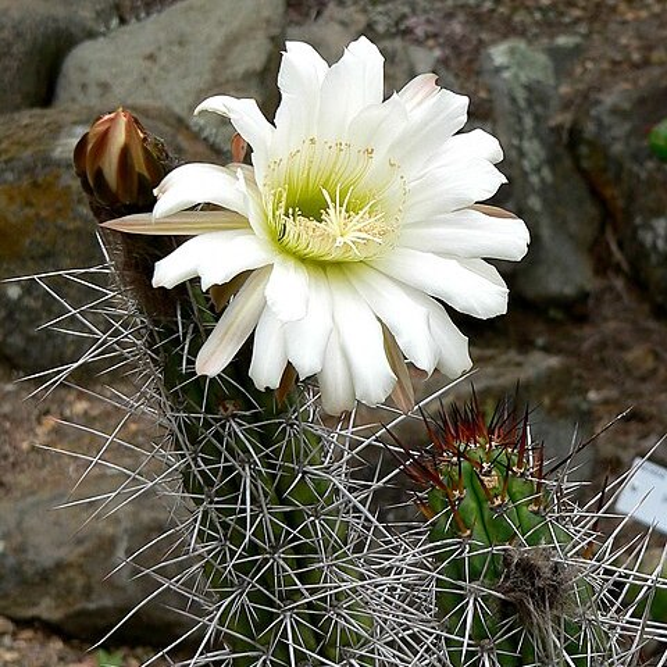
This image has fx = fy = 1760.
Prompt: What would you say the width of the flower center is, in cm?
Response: 6

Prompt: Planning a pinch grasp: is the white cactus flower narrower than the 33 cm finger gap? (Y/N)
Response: Y.

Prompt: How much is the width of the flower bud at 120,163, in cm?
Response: 4

